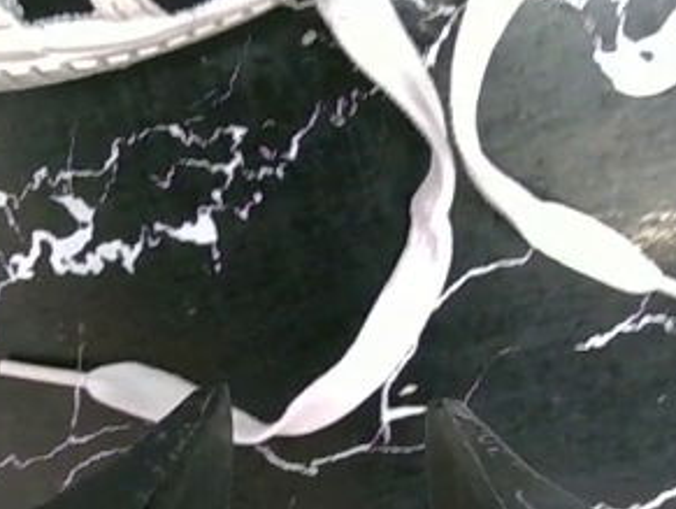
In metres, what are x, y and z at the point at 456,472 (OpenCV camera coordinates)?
(0.014, 0.026, 0.107)

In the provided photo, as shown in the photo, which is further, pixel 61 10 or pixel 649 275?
pixel 649 275

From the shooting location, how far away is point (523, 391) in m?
0.174

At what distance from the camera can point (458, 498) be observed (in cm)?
10.2

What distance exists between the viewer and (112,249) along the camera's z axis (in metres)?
0.171

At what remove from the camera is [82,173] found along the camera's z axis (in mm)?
168

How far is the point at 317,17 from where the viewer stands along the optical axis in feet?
0.523

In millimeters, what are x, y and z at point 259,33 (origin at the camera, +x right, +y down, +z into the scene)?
(-14, -39, 161)

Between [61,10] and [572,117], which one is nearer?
[61,10]

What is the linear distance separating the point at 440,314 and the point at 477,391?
0.68 inches

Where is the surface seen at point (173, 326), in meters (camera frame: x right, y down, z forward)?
(-0.032, 0.014, 0.174)

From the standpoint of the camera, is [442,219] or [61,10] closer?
[61,10]

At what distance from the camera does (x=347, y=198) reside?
167 millimetres

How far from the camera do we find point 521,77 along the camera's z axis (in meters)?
0.160

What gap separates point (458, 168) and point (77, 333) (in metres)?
0.079

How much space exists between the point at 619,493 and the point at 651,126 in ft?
0.237

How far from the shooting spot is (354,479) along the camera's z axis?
0.590ft

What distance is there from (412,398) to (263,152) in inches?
2.16

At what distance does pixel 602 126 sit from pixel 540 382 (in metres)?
0.049

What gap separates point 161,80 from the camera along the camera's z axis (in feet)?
0.536

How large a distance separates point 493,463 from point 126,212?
90 millimetres
